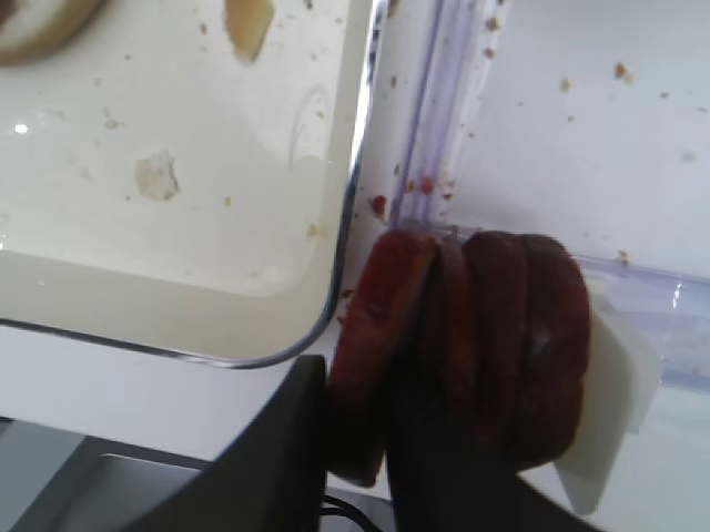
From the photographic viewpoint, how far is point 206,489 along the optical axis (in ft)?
0.230

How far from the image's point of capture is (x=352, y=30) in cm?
13.7

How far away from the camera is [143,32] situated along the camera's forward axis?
14.3 centimetres

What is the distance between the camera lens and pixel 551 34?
13.5 cm

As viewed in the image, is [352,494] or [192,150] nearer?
[192,150]

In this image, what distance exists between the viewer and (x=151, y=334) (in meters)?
0.153

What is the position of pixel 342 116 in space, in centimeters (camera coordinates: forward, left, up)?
(14.5, 0.4, 3.6)

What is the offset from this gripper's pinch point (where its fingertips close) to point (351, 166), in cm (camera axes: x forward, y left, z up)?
(0.9, 0.1, 5.3)

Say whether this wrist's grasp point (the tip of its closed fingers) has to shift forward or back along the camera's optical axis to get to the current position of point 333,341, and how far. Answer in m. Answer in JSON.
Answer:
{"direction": "forward", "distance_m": 0.055}

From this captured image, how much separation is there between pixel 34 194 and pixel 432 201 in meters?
0.118

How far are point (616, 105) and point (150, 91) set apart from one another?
123 millimetres

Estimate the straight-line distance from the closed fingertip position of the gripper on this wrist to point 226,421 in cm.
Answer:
8.7

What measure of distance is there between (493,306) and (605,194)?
0.210ft

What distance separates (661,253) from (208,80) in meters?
0.133

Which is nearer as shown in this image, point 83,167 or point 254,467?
point 254,467

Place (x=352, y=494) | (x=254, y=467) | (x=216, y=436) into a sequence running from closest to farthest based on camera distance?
(x=254, y=467)
(x=216, y=436)
(x=352, y=494)

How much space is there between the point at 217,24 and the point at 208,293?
3.03 inches

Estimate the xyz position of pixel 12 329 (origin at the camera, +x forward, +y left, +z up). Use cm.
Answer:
(18.4, 11.6, -2.7)

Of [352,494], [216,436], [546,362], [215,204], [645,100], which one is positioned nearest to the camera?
[546,362]

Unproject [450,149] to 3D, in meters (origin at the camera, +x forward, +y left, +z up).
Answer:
(0.147, -0.025, 0.027)

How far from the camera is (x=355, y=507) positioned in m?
0.384

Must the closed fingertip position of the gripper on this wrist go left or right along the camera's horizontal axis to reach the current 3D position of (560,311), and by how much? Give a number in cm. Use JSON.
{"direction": "right", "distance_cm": 3.9}

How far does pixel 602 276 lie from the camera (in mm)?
155

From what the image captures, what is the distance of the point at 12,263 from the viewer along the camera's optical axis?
0.169 meters

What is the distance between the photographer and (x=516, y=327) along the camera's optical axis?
10.3cm

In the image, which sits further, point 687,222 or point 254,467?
point 687,222
